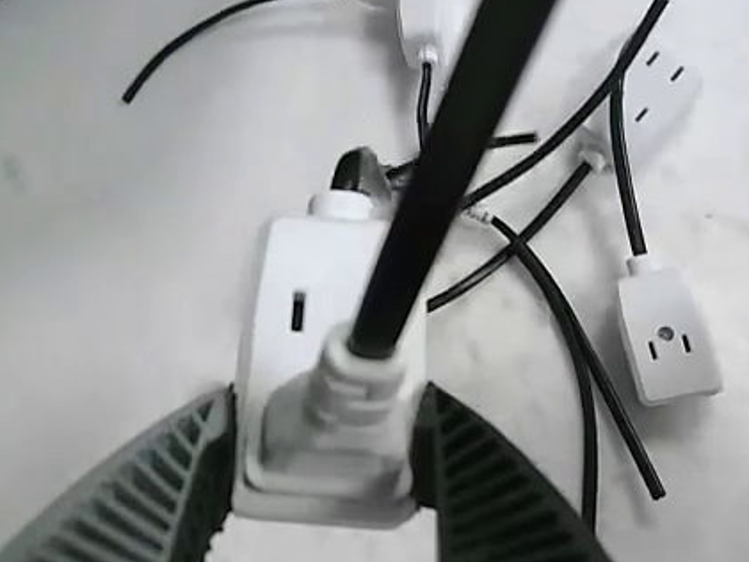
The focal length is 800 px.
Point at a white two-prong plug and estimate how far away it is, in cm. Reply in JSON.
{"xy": [668, 344], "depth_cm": 29.9}
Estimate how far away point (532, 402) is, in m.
0.327
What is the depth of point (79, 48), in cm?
45.6
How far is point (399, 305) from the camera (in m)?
0.092
